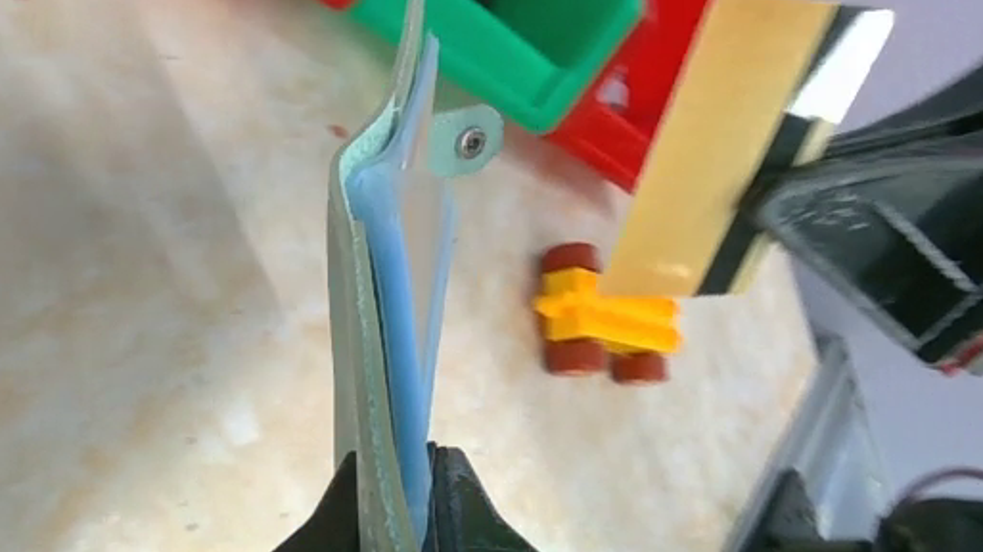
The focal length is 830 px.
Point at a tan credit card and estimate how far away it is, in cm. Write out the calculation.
Pixel: (782, 48)
Edge pixels: (688, 295), (806, 0)
Apparent span = sqrt((806 - 688)**2 + (295 - 0)**2) = 318 px
True span ~ 8.2 cm
Distance from the camera = focal length * true span / apparent span = 830 * 8.2 / 318 = 21.4 cm
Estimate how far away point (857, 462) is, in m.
0.755
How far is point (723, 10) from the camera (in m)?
0.190
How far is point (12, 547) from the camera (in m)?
0.211
